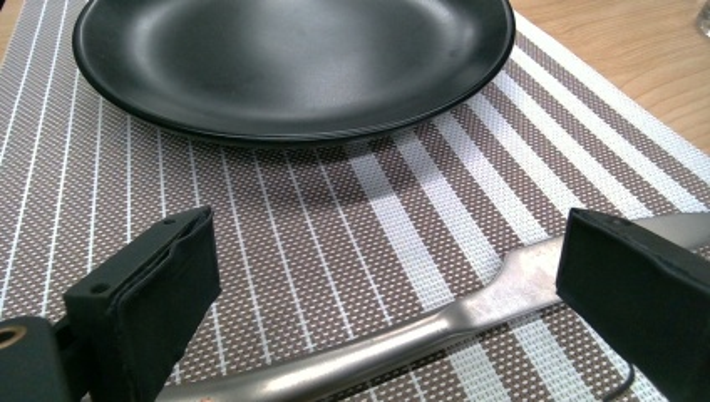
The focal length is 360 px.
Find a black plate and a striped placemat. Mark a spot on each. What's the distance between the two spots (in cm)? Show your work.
Black plate: pixel (243, 71), depth ≈ 18.1 cm
Striped placemat: pixel (369, 230), depth ≈ 13.5 cm
Difference across the image ≈ 9.7 cm
Depth difference = 18.1 - 13.5 = 4.6 cm
Straight-line distance = sqrt(difference across the image^2 + depth difference^2) = sqrt(9.7^2 + 4.6^2) = 10.7 cm
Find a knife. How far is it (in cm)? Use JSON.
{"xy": [303, 379], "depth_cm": 10.0}
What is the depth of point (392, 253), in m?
0.13
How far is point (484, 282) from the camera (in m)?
0.12
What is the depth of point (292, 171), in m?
0.15
